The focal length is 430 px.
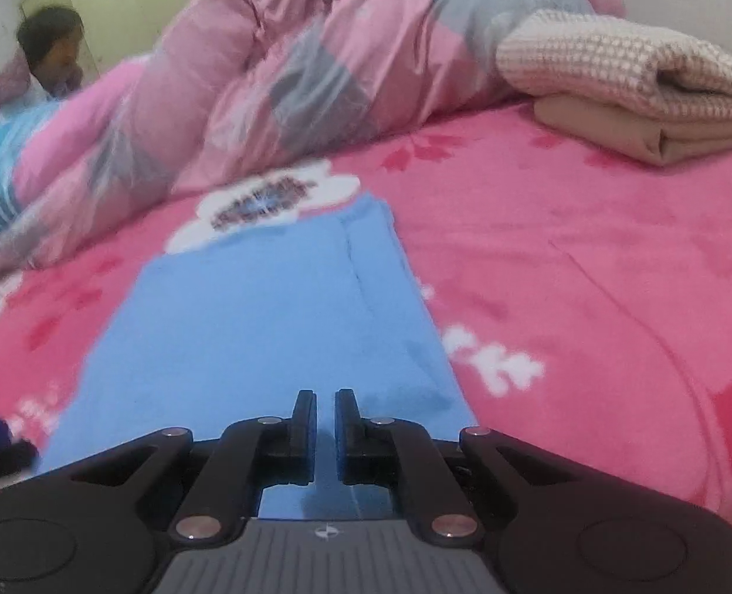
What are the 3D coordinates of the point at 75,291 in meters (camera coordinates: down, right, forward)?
(-0.007, -0.358, 0.460)

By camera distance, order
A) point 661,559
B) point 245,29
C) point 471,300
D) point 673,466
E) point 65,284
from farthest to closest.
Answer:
point 245,29 → point 65,284 → point 471,300 → point 673,466 → point 661,559

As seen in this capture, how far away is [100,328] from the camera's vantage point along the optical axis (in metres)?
0.35

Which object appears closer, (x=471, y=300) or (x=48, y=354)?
(x=471, y=300)

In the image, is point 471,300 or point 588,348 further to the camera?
point 471,300

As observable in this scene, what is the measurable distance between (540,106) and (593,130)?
0.12 m

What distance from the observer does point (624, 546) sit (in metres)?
0.05

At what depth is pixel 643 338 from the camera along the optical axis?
0.556 feet

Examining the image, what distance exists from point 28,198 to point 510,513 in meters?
0.84

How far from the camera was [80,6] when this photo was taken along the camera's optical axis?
1518 millimetres

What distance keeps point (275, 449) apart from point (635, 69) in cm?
35.5

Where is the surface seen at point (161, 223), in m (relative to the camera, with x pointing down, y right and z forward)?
(-0.104, -0.285, 0.564)

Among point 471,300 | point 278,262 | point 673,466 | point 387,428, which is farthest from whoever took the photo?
point 278,262

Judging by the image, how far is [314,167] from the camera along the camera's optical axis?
55.3 centimetres

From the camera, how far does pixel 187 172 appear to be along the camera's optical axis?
610 millimetres

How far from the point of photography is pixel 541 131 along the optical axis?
45.8 centimetres

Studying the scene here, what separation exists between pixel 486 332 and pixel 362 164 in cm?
35.9

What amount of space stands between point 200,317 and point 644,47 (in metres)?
0.40

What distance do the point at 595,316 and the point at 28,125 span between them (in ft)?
3.12

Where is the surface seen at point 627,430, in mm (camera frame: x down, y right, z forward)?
(49, 99, 139)

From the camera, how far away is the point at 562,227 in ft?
0.88

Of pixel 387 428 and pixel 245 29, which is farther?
pixel 245 29

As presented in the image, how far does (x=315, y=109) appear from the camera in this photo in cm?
52.6
